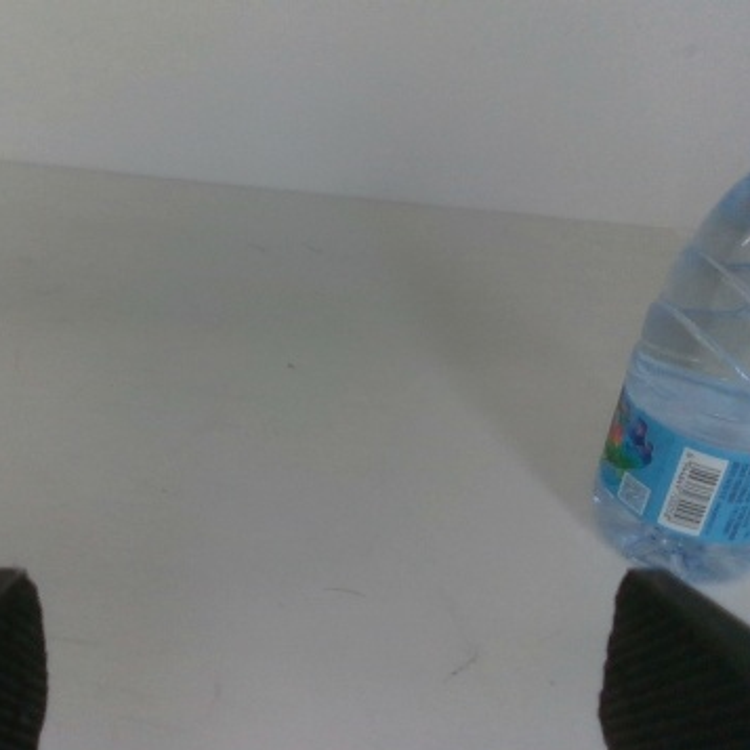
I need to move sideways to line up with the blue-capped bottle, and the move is 13.4 cm to the right.
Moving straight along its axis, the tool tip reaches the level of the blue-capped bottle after 18.4 cm.
